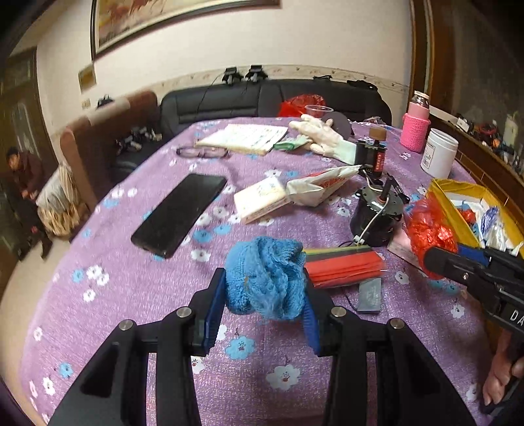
- In terms of real-world dimensions, which object is larger, the black phone or the crumpled blue knitted cloth at (x=267, y=275)?
= black phone
- Toward the black phone: must the crumpled blue knitted cloth at (x=267, y=275) shift left or right in the frame?
= left
- Answer farther or closer: relative to the camera, which way must the white glove move to reach the crumpled blue knitted cloth at (x=267, y=275)?
= closer
- To end up at the black phone, does the white glove have to move farther from the camera or closer to it?
= closer
